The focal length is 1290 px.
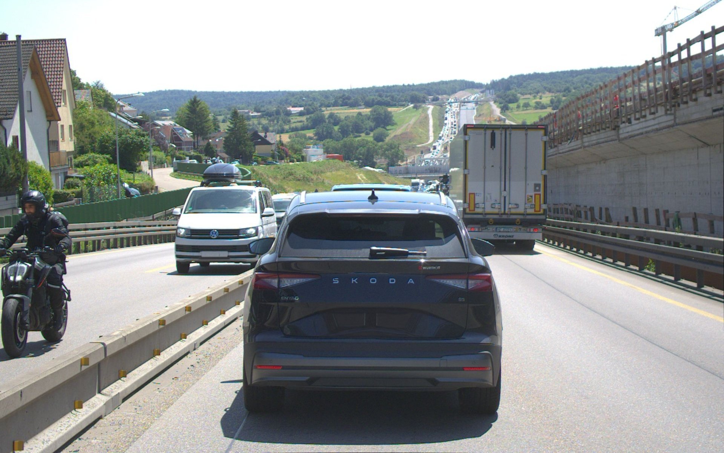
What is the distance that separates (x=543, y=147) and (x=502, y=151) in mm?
1266

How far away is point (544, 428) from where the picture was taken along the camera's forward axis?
891 cm

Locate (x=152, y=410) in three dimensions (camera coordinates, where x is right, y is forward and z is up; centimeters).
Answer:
(-152, 948, -138)

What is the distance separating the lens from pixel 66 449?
756 centimetres

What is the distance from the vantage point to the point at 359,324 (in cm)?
823

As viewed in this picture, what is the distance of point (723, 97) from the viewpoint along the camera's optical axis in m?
33.8

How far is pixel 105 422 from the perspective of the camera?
8734mm

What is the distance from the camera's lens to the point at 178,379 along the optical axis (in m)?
11.2

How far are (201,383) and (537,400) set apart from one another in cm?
286

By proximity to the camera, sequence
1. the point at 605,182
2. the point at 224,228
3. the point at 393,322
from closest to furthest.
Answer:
1. the point at 393,322
2. the point at 224,228
3. the point at 605,182

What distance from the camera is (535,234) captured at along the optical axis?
1565 inches

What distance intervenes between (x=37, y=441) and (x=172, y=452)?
893mm

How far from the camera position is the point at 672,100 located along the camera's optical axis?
132 ft

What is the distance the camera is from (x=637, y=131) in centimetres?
4644

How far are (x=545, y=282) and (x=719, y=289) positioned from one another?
11.0 feet

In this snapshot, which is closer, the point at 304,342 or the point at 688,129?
the point at 304,342

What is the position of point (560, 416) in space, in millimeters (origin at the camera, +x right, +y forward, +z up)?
(1455, 9374, -1400)

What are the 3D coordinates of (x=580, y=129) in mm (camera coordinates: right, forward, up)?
(10708, 62765, 4465)

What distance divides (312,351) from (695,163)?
3568 centimetres

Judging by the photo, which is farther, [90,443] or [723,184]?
[723,184]

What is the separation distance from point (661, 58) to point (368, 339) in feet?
113

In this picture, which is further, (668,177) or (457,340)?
(668,177)

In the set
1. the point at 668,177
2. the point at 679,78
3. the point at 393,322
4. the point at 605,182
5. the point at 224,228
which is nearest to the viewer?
the point at 393,322
